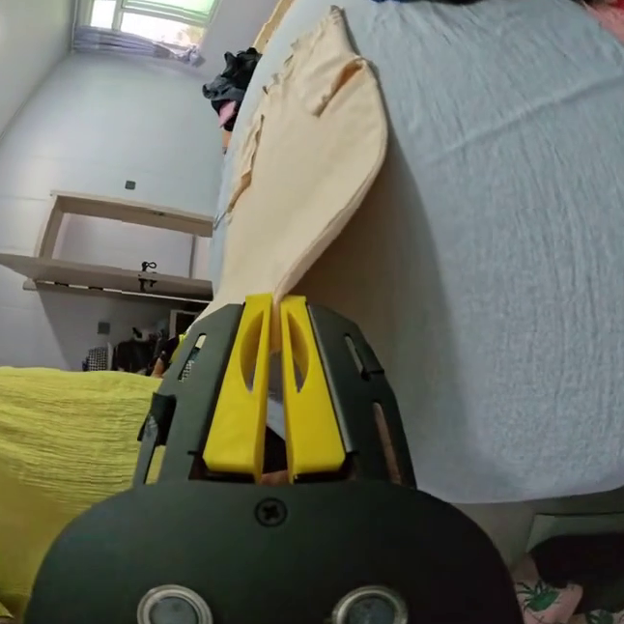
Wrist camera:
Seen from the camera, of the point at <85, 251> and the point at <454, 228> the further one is the point at <85, 251>.
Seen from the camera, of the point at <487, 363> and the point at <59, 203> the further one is the point at <59, 203>.
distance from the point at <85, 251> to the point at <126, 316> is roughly 1.02 m
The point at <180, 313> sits 2.04 m from the camera.
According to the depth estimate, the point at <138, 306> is 2.13 m from the camera.
